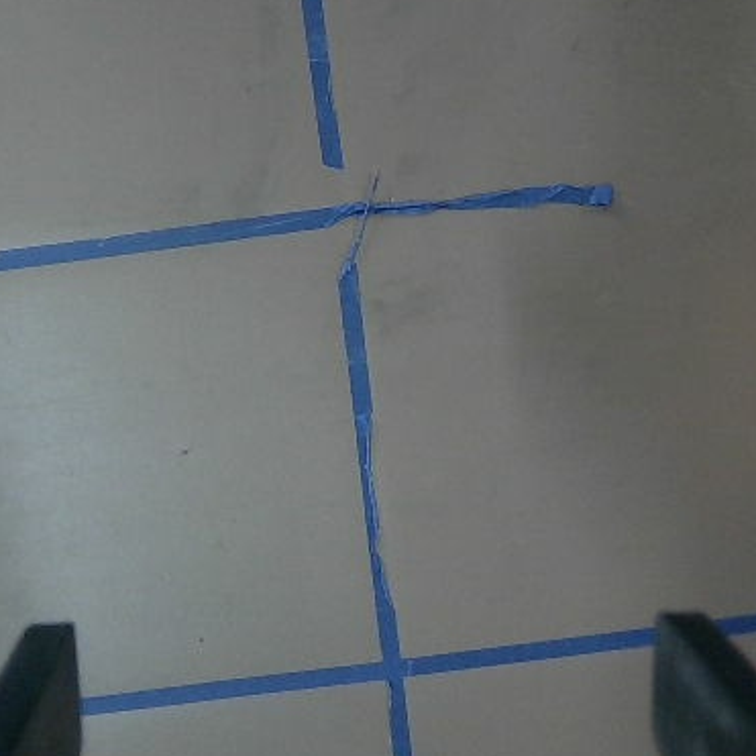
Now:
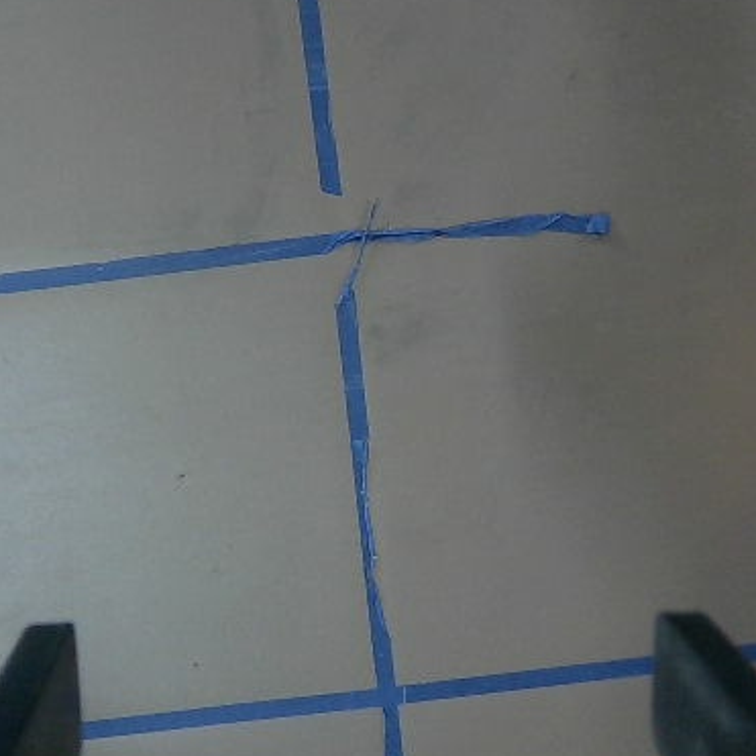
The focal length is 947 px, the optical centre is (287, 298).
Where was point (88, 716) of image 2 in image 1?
[93, 693]
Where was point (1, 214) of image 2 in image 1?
[0, 191]
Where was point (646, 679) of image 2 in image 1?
[651, 650]
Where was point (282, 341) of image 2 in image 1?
[284, 315]
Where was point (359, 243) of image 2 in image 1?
[361, 216]
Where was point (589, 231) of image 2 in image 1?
[593, 202]
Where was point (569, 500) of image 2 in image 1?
[573, 472]
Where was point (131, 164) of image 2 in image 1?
[131, 138]
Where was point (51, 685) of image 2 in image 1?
on the gripper
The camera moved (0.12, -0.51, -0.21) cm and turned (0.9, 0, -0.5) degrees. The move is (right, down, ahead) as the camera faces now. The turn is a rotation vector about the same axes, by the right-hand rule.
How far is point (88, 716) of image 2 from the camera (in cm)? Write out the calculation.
Same point in image 1: (93, 693)
Lens distortion: small
Corrected for the turn = (93, 693) rotated by (-0.9, 0, 0.5) degrees = (88, 709)
Disparity in y = 709 - 716 = -7 px, too small to triangulate
Depth: about 49.8 cm
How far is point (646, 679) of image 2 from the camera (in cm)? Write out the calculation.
Same point in image 1: (651, 650)
Lens distortion: small
Corrected for the turn = (651, 650) rotated by (-0.9, 0, 0.5) degrees = (650, 670)
Disparity in y = 670 - 679 = -9 px, too small to triangulate
Depth: about 49.5 cm
